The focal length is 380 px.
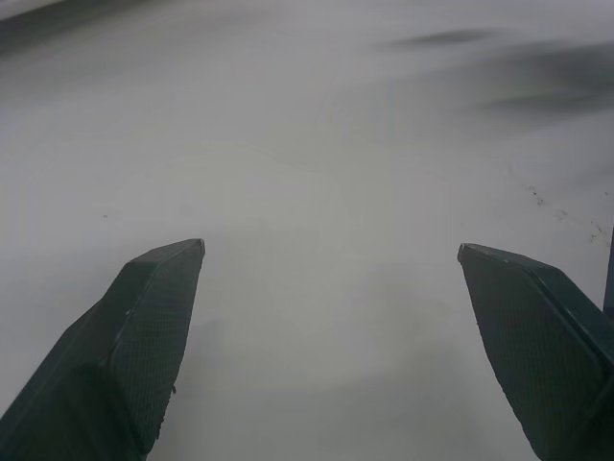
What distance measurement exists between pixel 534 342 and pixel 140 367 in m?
0.07

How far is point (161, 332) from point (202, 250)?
1.08 inches

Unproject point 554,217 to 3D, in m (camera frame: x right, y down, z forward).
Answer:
(0.102, -0.006, 0.155)

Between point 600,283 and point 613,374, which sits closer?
point 613,374

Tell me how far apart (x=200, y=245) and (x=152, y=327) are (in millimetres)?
30

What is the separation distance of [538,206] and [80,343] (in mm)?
168

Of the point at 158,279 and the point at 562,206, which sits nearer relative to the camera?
the point at 158,279

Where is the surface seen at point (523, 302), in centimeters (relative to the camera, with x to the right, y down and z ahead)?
(4.2, 1.4, 7.3)

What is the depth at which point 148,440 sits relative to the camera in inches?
2.56

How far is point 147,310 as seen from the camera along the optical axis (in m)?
0.07

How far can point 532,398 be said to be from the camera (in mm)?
69

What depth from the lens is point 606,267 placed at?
138 millimetres

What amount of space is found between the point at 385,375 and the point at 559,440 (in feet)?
0.12

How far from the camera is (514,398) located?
0.07m

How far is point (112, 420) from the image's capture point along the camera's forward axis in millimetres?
61

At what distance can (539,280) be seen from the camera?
0.231 feet

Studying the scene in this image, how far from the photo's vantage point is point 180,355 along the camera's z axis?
80mm

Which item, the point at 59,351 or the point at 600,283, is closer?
the point at 59,351

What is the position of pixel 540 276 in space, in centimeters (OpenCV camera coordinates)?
(4.5, 0.8, 7.1)

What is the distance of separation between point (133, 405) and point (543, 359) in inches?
2.81

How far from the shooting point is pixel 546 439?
0.07 metres
